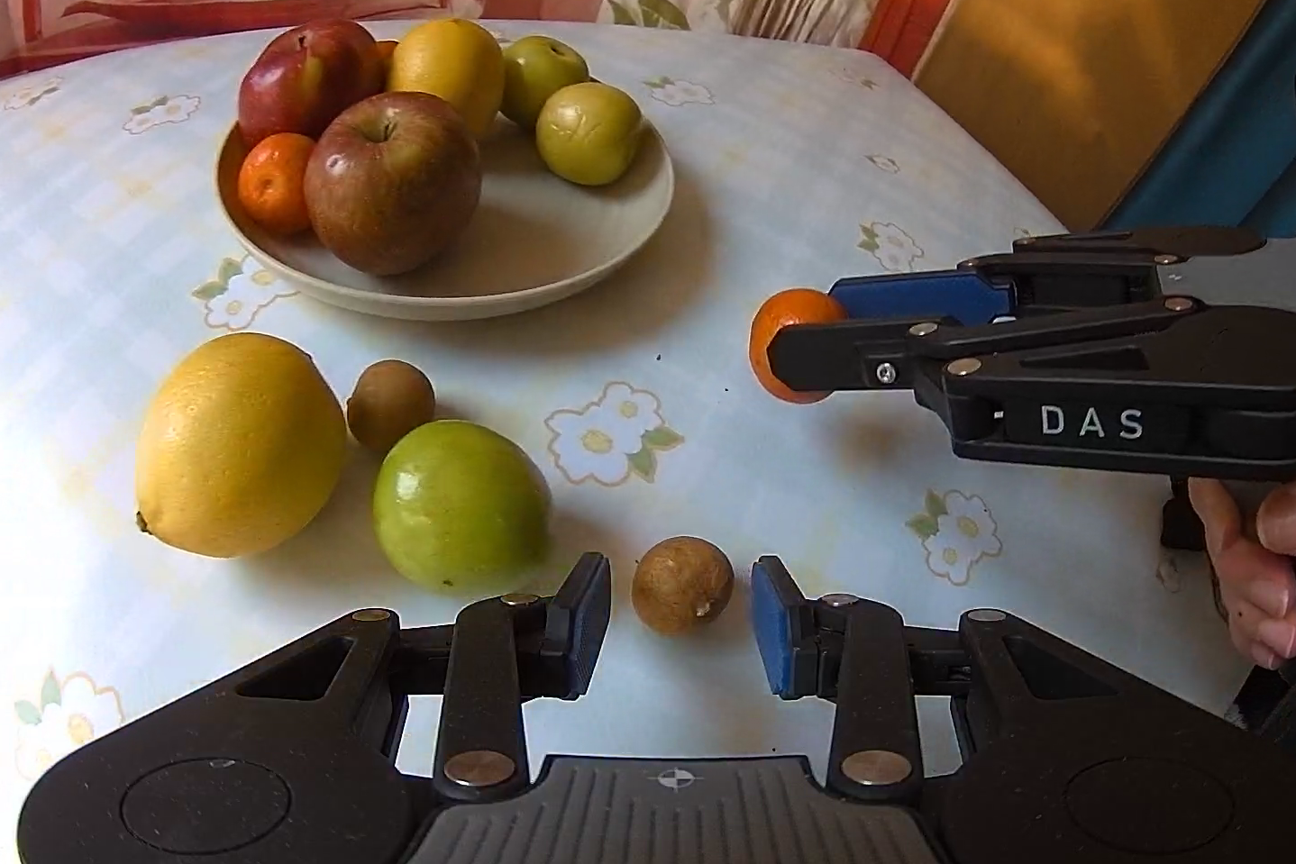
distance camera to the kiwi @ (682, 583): 16 centimetres
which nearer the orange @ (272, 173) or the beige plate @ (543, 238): The orange
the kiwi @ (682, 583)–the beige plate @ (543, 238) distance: 16 centimetres
